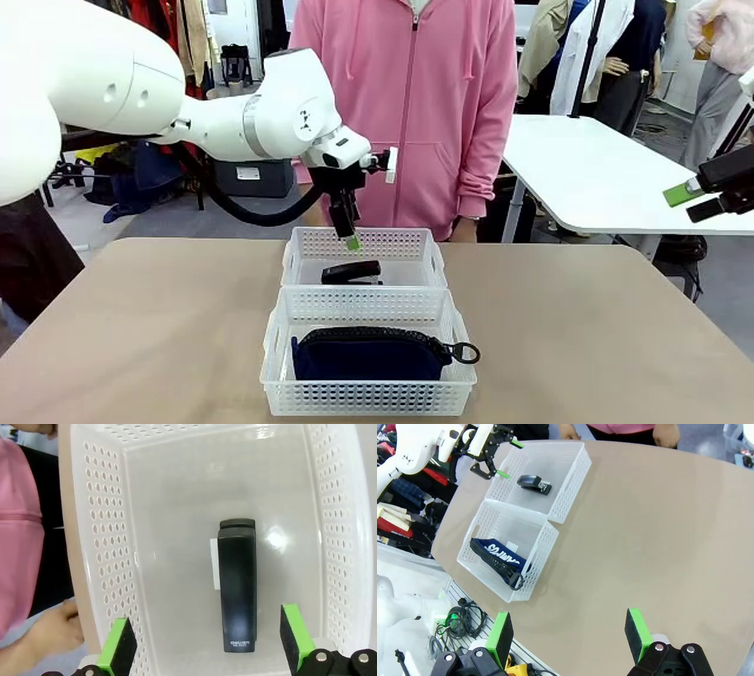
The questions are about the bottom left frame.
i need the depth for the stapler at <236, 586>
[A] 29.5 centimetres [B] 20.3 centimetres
B
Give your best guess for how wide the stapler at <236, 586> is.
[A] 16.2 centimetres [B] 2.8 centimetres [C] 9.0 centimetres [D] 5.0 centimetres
B
